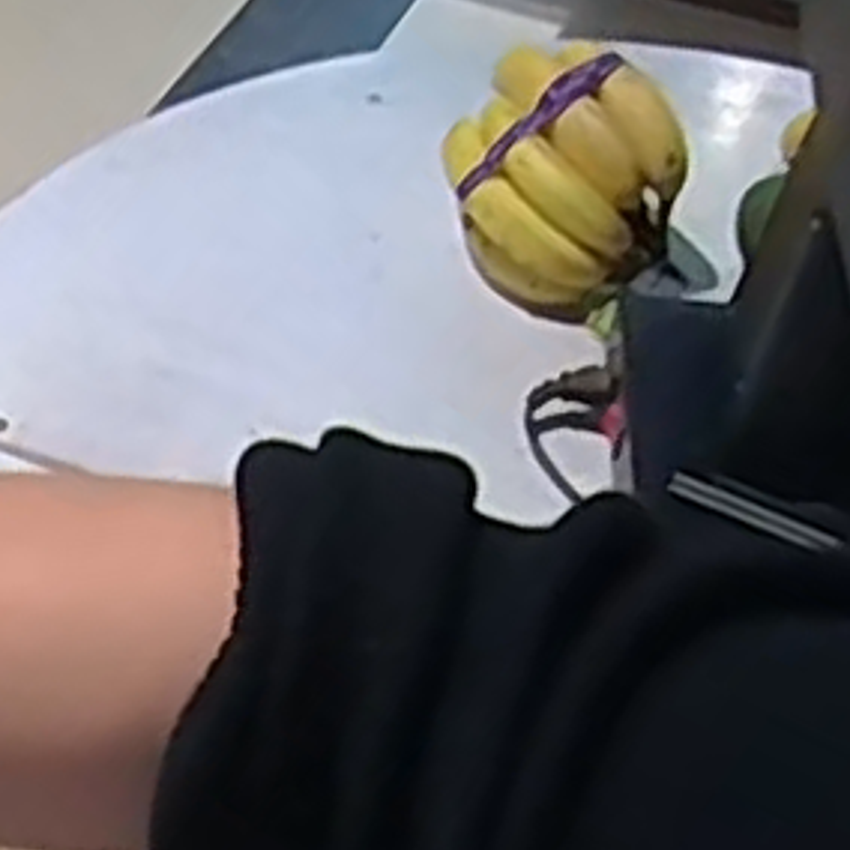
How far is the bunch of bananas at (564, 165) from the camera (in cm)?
107.1
